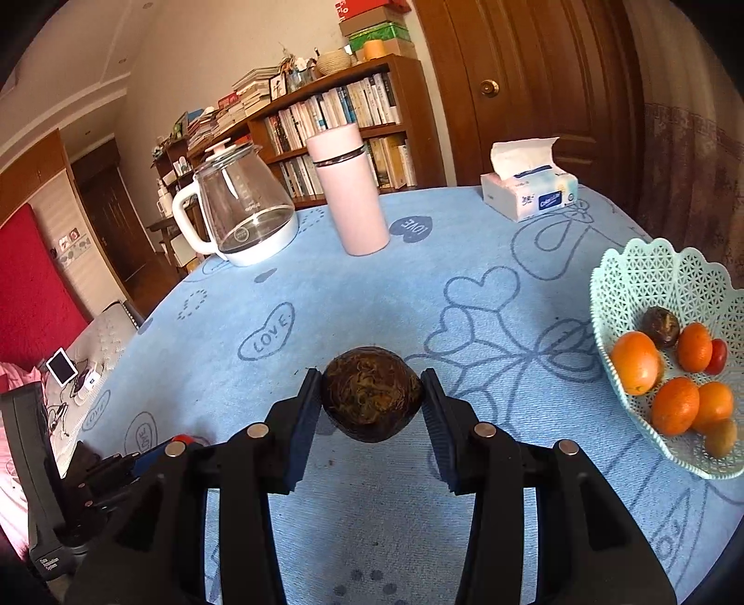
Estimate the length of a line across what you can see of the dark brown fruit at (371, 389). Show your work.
Physical size ≈ 3.8 cm
Edges: (336, 426), (402, 359)
Size in pixels = sqrt((402 - 336)^2 + (426 - 359)^2) = 94 px
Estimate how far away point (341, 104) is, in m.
0.939
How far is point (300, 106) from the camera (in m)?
1.019
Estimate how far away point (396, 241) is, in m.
0.362
